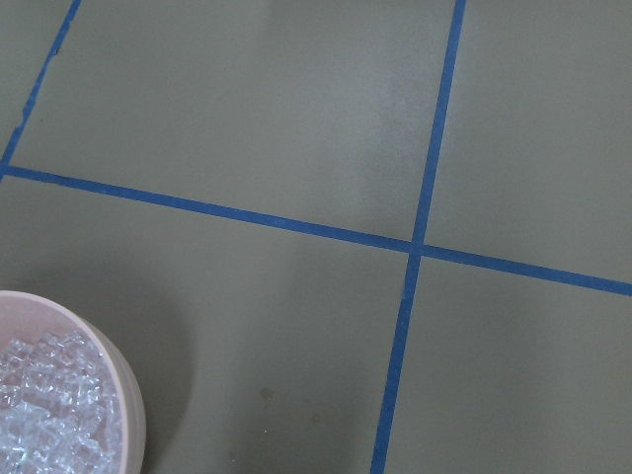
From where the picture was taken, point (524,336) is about 360 mm away.
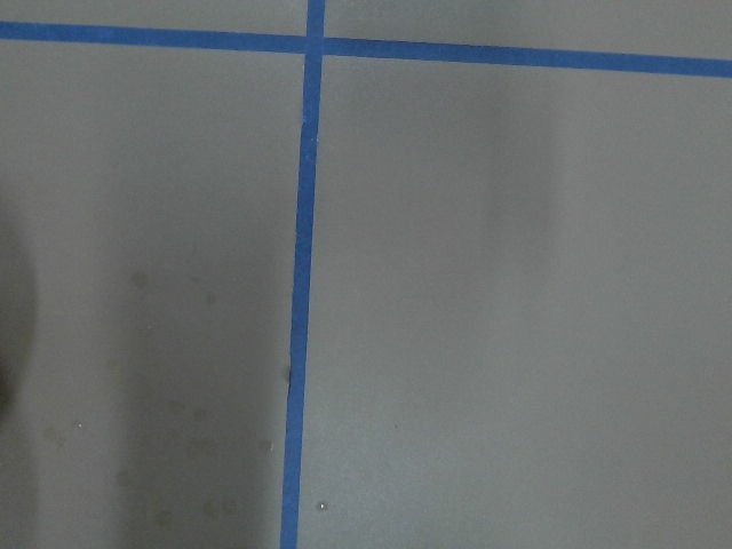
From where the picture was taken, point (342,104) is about 305 mm away.
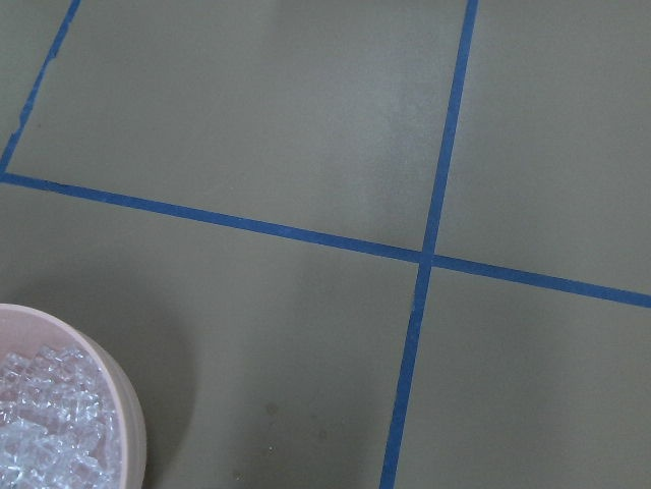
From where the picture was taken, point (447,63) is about 436 mm away.
